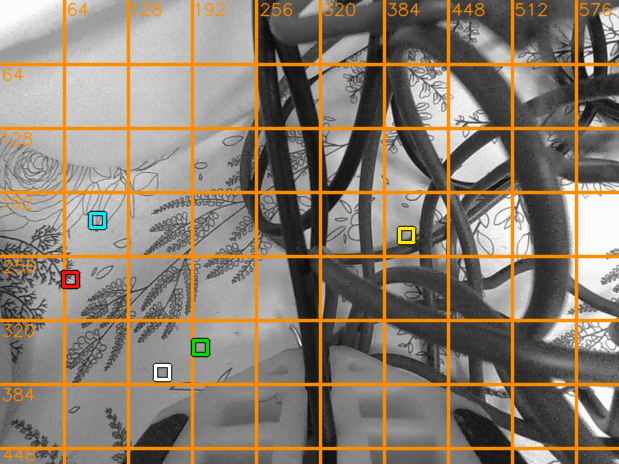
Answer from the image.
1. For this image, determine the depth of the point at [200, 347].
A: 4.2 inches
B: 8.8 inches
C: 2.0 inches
A: 4.2 inches
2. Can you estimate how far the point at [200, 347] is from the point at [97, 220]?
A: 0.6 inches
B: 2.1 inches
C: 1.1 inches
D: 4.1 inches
B: 2.1 inches
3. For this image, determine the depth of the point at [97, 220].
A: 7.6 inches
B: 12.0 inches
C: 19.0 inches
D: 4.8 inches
D: 4.8 inches
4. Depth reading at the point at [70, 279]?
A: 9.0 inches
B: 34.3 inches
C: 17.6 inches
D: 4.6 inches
D: 4.6 inches
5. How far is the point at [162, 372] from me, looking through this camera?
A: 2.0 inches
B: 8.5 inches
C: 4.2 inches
C: 4.2 inches
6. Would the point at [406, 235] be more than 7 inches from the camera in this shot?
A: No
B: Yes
A: No
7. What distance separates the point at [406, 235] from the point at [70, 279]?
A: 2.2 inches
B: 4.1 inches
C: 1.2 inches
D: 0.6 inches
B: 4.1 inches
